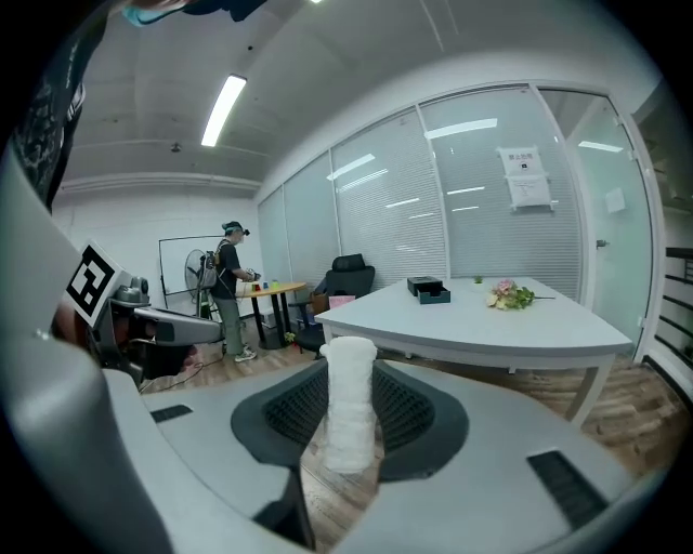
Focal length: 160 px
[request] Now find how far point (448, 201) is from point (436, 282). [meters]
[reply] 0.82 m
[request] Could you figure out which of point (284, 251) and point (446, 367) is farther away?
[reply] Point (284, 251)
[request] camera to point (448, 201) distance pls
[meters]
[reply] 1.14 m
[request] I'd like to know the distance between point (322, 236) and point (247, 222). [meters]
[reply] 2.32 m
